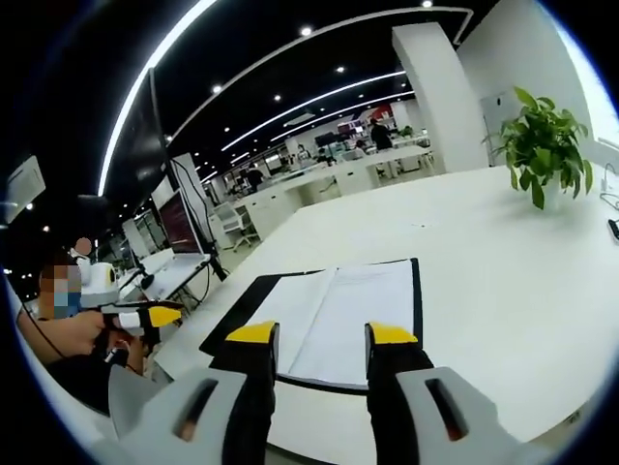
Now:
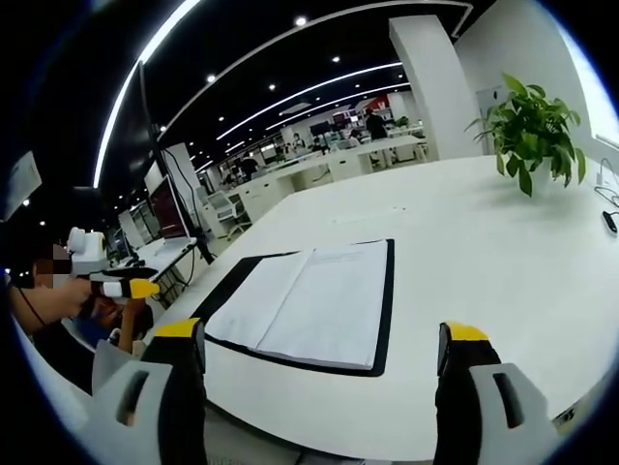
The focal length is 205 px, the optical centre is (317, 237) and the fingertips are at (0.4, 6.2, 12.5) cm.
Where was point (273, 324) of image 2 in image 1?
[303, 347]
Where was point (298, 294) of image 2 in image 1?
[327, 317]
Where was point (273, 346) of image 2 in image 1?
[306, 371]
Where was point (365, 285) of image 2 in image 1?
[395, 306]
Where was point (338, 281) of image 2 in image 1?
[368, 302]
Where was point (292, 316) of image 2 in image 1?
[324, 339]
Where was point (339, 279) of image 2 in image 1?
[369, 300]
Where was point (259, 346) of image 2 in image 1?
[291, 371]
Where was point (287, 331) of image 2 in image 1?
[321, 356]
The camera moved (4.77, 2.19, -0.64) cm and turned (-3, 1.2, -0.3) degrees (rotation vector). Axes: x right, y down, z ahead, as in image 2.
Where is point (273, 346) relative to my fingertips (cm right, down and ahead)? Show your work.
In image 1: (306, 371)
Lens distortion: too large to triangulate
Estimated depth ≈ 28.6 cm
Right of the camera ≈ -7.0 cm
Down from the camera ≈ 17.3 cm
Offset = (right, down, depth) - fingertips = (-7.0, 17.3, 28.6) - (0.4, 6.2, 12.5) = (-7.4, 11.1, 16.1) cm
Is that point where the fingertips would close? no
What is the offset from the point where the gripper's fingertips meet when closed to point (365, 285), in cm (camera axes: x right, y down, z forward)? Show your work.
In image 1: (395, 306)
Lens distortion: too large to triangulate
Estimated depth ≈ 34.4 cm
Right of the camera ≈ 8.4 cm
Down from the camera ≈ 8.4 cm
Offset = (right, down, depth) - fingertips = (8.4, 8.4, 34.4) - (0.4, 6.2, 12.5) = (8.0, 2.2, 21.9) cm
Is that point where the fingertips would close? no
